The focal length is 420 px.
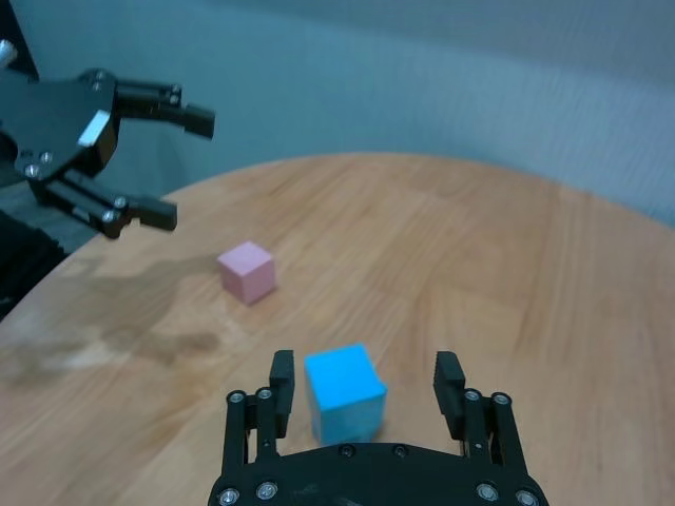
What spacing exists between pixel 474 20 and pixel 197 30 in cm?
58.9

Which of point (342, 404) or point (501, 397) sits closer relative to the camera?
point (501, 397)

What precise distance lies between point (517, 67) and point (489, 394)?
373mm

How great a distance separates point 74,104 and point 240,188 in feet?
0.748

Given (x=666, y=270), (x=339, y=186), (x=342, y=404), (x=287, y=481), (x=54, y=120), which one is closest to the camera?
(x=287, y=481)

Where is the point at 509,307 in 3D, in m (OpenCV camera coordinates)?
(0.131, 0.039, 0.315)

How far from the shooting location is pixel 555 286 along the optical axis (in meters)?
0.335

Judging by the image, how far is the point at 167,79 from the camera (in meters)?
1.000

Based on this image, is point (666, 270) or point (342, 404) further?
point (666, 270)

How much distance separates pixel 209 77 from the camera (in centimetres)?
86.5

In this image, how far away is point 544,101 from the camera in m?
0.455

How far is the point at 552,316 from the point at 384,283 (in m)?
0.127

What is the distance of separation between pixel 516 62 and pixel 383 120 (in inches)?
8.15

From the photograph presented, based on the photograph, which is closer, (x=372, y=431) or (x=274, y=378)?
(x=274, y=378)

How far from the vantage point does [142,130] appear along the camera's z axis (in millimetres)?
1237

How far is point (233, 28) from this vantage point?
0.744 metres

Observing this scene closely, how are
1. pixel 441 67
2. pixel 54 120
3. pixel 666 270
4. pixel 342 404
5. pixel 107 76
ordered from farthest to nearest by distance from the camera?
pixel 441 67, pixel 666 270, pixel 107 76, pixel 54 120, pixel 342 404

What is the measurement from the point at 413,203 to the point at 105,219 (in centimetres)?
30.4

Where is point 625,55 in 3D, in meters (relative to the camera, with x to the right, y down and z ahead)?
(0.272, -0.189, 0.388)

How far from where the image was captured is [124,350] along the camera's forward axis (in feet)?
0.902

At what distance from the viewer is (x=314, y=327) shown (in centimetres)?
29.6

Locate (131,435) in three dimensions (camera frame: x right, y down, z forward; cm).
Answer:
(-11.4, 10.0, 22.9)

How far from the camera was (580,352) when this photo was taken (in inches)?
11.07
